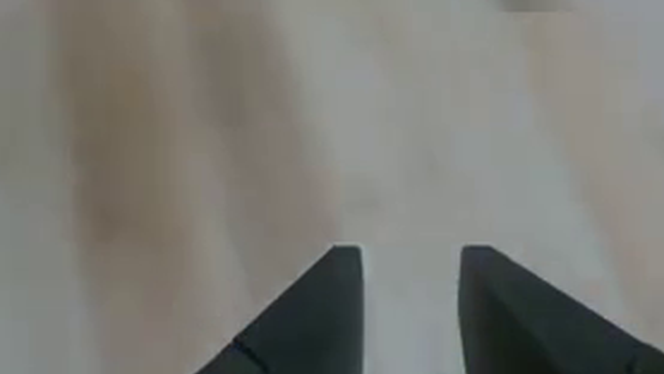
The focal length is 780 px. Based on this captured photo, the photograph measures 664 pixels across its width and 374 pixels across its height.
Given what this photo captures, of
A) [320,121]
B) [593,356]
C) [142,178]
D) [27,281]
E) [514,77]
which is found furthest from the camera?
[514,77]

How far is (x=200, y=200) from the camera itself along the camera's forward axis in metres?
0.258

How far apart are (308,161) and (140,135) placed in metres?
0.058

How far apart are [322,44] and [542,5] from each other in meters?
0.102

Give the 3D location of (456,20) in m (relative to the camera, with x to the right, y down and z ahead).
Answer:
(0.051, -0.068, 0.316)

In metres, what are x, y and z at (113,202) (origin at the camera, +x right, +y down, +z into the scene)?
(-0.070, 0.005, 0.252)

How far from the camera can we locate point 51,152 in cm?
25.5

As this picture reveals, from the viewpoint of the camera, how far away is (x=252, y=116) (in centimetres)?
27.6

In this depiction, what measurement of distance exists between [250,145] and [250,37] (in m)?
0.047

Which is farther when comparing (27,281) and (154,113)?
(154,113)

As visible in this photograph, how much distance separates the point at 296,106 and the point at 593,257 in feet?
0.390

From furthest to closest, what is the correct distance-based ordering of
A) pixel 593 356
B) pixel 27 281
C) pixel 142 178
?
pixel 142 178, pixel 27 281, pixel 593 356

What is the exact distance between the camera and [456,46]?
30.9 centimetres

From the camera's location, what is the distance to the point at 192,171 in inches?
10.33

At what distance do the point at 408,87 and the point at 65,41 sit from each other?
0.126 m

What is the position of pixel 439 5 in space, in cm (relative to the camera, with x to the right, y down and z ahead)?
(4.5, -7.5, 31.8)

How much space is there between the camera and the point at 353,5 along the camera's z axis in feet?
1.013

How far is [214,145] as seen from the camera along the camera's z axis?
26.8 cm

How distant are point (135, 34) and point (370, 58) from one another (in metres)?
0.088

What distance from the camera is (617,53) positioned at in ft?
1.068

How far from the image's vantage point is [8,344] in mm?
226

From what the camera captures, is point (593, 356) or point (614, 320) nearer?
point (593, 356)

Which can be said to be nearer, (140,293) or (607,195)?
(140,293)
